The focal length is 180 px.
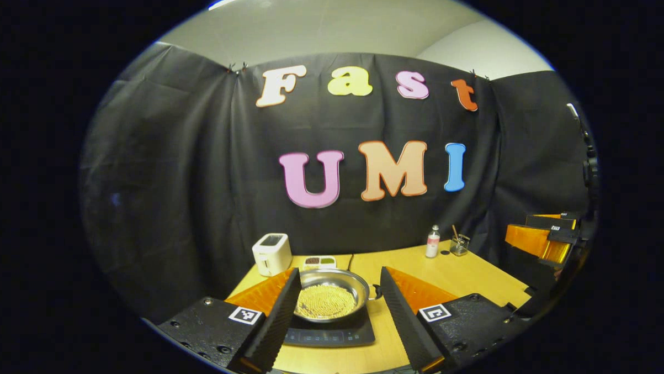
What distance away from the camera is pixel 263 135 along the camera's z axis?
795 millimetres

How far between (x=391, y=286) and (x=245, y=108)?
102.7 centimetres

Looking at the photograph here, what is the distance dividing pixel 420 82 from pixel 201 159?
3.924 ft

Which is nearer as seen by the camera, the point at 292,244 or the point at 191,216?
the point at 191,216

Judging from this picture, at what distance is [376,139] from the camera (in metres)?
0.770

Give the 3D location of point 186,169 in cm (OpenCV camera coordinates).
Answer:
(-63.1, -9.0, 57.2)

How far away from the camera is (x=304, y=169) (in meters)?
0.803

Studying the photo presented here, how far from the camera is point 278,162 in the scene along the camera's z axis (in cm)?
80.5

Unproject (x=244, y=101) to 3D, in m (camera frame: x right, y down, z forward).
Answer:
(-0.490, -0.538, 0.790)

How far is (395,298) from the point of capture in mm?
88

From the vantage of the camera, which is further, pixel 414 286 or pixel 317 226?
pixel 317 226

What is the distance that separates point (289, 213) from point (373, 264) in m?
0.486

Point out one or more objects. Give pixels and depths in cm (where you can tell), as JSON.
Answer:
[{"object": "glass jar", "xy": [458, 245]}, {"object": "steel pot", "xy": [329, 296], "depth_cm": 46.2}, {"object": "black induction cooktop", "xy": [329, 335]}, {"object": "white toaster", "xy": [271, 253], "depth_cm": 62.0}, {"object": "small bottle", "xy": [433, 241], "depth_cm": 68.9}]

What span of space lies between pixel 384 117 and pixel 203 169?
899mm

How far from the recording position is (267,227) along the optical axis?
843 mm

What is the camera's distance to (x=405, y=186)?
792mm

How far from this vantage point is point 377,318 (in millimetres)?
370

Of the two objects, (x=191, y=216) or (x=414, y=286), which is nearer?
(x=414, y=286)
